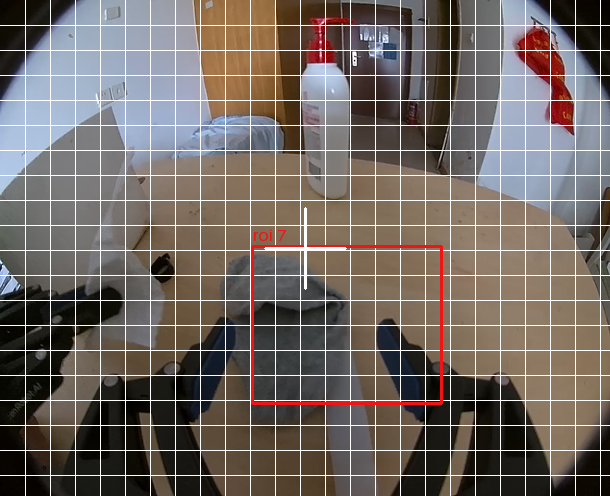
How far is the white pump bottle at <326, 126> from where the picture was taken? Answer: About 19.1 centimetres
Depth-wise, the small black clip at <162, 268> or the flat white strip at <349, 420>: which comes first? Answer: The flat white strip
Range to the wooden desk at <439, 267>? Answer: About 18.2 centimetres
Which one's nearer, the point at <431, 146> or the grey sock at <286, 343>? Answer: The grey sock at <286, 343>
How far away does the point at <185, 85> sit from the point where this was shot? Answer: About 104.4 centimetres
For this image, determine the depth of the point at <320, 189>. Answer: About 24.9 centimetres
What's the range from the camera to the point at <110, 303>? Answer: About 10.2 centimetres
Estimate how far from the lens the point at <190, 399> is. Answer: About 6.1 centimetres
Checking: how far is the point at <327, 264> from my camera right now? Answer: About 19.2 centimetres
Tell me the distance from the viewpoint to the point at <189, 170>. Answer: About 34.9 centimetres
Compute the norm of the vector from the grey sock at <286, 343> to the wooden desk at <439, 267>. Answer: About 14.5 centimetres
